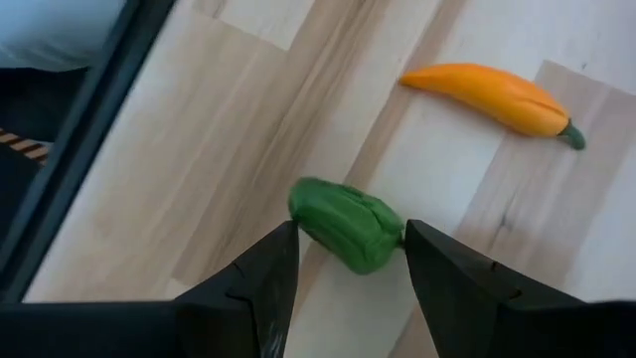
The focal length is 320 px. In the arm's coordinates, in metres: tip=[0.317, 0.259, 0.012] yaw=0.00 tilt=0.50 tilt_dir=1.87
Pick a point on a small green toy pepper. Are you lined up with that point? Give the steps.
Small green toy pepper: pixel (347, 224)
Spot straight below the gripper: (352, 236)
Offset right in the picture ≈ 0.000 m
Offset up in the picture ≈ 0.004 m
Picture right, in the arm's axes = (cos(yaw), sin(yaw)) = (cos(0.00), sin(0.00)) = (1.000, 0.000)
Picture up, in the arm's axes = (-sin(yaw), cos(yaw)) = (0.000, 1.000)
Move = offset right · picture right + offset up · picture up = 0.000 · (1.000, 0.000) + 0.004 · (0.000, 1.000) = (0.000, 0.004) m
New position = tip + move = (0.317, 0.259) + (0.000, 0.004) = (0.317, 0.263) m
Length of the move = √(0.000² + 0.004²) = 0.004 m
Lined up (within 0.02 m)? 0.004 < 0.02, so yes
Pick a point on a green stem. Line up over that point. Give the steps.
Green stem: pixel (572, 136)
Spot straight below the gripper: (352, 236)
Offset right in the picture ≈ 0.074 m
Offset up in the picture ≈ 0.034 m
Picture right, in the arm's axes = (cos(yaw), sin(yaw)) = (cos(0.00), sin(0.00)) = (1.000, 0.000)
Picture up, in the arm's axes = (-sin(yaw), cos(yaw)) = (0.000, 1.000)
Move = offset right · picture right + offset up · picture up = 0.074 · (1.000, 0.000) + 0.034 · (0.000, 1.000) = (0.074, 0.034) m
New position = tip + move = (0.317, 0.259) + (0.074, 0.034) = (0.391, 0.293) m
Length of the move = √(0.074² + 0.034²) = 0.081 m
Lined up already (within 0.02 m)? 0.081 ≥ 0.02, so no
